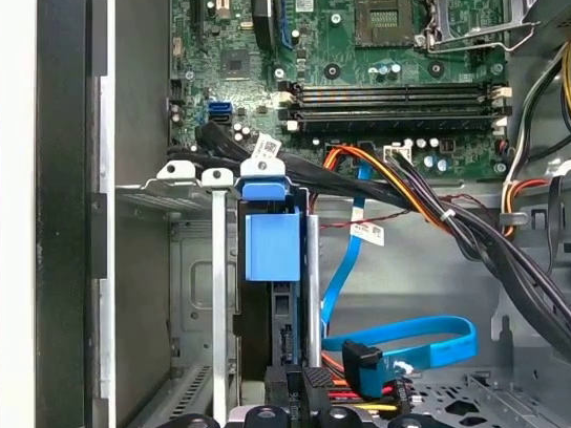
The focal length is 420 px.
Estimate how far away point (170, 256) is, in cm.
31.9
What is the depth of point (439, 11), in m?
0.295
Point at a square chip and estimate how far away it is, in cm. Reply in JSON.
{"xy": [383, 14], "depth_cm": 30.2}
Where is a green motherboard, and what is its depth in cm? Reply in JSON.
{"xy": [351, 24], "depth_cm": 30.4}
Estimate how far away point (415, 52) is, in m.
0.300
